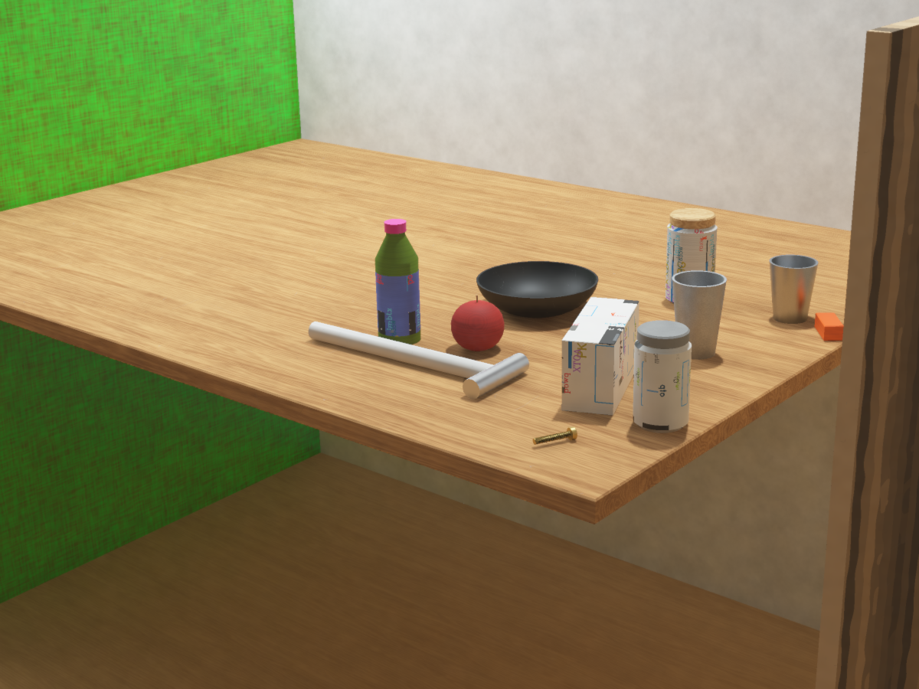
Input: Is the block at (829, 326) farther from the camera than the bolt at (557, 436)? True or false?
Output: true
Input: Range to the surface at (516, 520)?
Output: 3.2 metres
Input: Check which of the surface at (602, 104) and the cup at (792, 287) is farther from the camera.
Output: the surface at (602, 104)
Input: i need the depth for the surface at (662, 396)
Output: 1.6 metres
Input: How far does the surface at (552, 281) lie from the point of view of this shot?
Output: 2.1 metres
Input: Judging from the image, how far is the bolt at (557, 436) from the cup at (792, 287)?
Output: 0.5 metres
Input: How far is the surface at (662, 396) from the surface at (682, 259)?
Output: 0.5 metres
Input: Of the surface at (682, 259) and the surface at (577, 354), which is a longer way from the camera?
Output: the surface at (682, 259)
